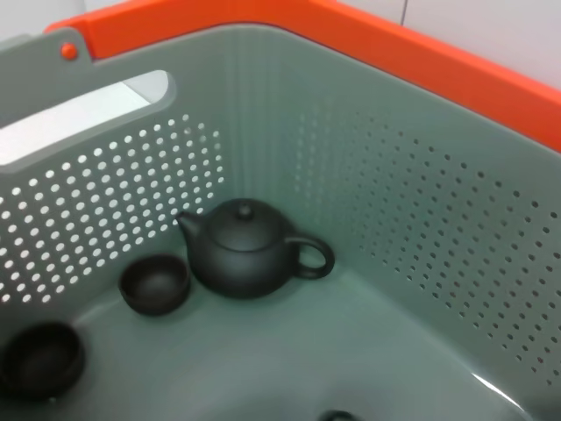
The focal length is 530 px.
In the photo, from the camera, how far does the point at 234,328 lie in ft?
1.243

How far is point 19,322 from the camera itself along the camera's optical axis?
348 millimetres

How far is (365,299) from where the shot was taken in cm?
40.1

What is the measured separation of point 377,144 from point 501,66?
0.286 ft

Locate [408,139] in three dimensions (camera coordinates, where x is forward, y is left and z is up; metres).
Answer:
(0.308, -0.071, 0.043)

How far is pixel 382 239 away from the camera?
0.367 meters

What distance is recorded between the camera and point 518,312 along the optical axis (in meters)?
0.313

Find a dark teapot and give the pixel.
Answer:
(250, 248)

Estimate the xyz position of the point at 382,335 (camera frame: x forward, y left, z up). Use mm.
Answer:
(377, -68, -87)

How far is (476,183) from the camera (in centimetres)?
29.1

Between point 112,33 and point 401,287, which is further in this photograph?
point 401,287

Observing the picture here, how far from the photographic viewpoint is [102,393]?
1.116 feet

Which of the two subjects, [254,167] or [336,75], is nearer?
[336,75]

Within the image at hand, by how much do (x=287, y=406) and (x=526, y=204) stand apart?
0.612 feet

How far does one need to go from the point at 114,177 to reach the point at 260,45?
0.127m

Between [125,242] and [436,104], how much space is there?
9.12 inches

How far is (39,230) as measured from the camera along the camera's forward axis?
32.4 cm
